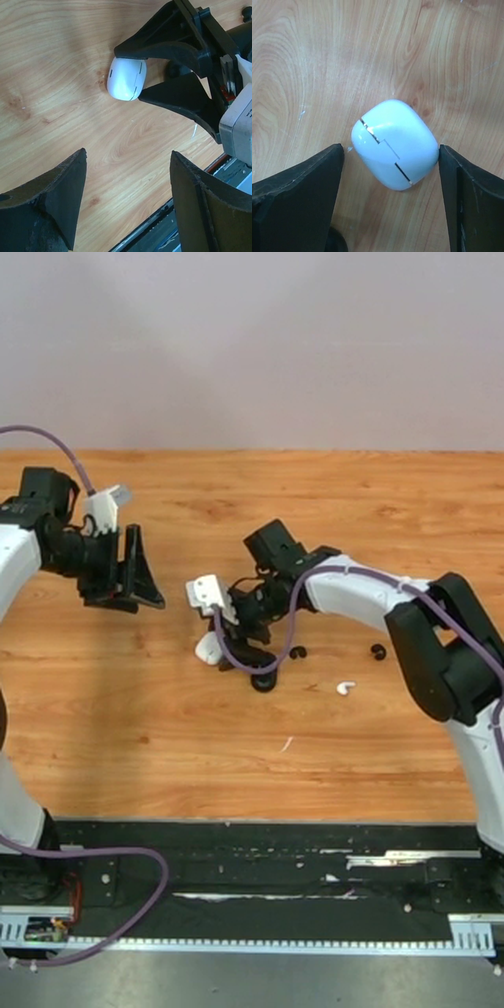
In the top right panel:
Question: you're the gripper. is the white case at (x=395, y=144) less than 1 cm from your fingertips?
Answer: No

